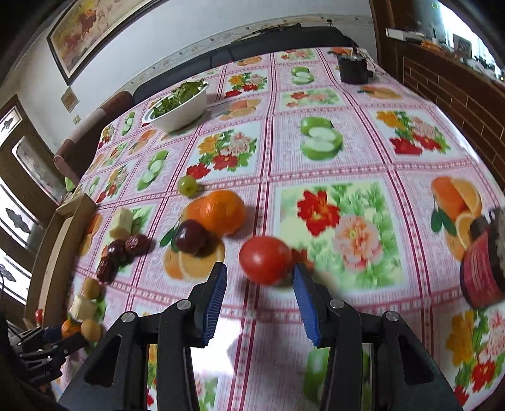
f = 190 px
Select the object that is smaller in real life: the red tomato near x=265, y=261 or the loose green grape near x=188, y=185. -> The loose green grape.
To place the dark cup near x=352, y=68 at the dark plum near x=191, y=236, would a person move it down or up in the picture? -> Down.
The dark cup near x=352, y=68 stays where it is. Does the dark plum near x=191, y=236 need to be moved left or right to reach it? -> Right.
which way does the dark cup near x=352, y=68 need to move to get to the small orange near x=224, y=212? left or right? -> Left.
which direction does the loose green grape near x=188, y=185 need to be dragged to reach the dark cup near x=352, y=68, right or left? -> Right.
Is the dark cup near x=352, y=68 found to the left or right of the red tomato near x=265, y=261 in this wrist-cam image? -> Right.
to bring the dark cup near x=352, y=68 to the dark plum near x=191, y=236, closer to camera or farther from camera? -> Closer.
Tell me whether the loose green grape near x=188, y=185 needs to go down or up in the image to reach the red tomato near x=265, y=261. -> Down.
